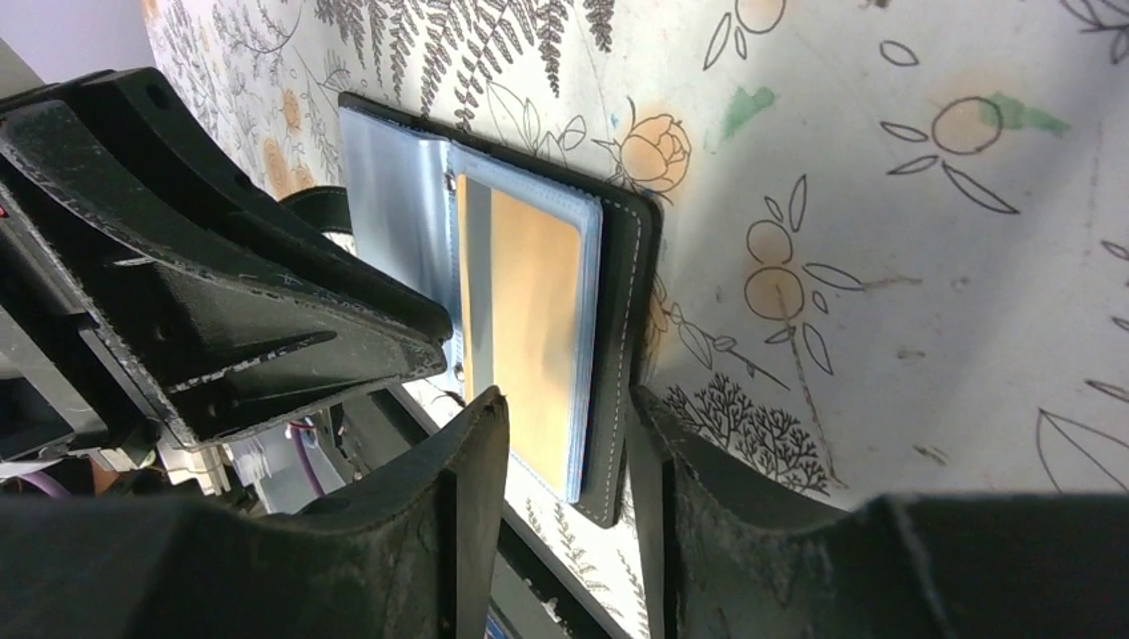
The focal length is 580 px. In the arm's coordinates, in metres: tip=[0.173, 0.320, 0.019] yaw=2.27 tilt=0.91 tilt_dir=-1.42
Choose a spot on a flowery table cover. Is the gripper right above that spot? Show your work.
Flowery table cover: pixel (872, 145)
Going straight down, the gripper lands at: (583, 388)
Error right in the image ≈ 0.057 m
Error up in the image ≈ 0.067 m
Image right, in the arm's axes = (cos(yaw), sin(yaw)) = (cos(2.27), sin(2.27)) = (-0.644, 0.765)
Image up, in the arm's axes = (-sin(yaw), cos(yaw)) = (-0.765, -0.644)
Move = error right · image right + error up · image up = 0.057 · (-0.644, 0.765) + 0.067 · (-0.765, -0.644) = (-0.088, 0.000) m
Goal = tip + move = (0.173, 0.320) + (-0.088, 0.000) = (0.085, 0.320) m
Length of the move = √((-0.088)² + 0.000²) = 0.088 m
Lined up (within 0.02 m)? 0.088 ≥ 0.02, so no
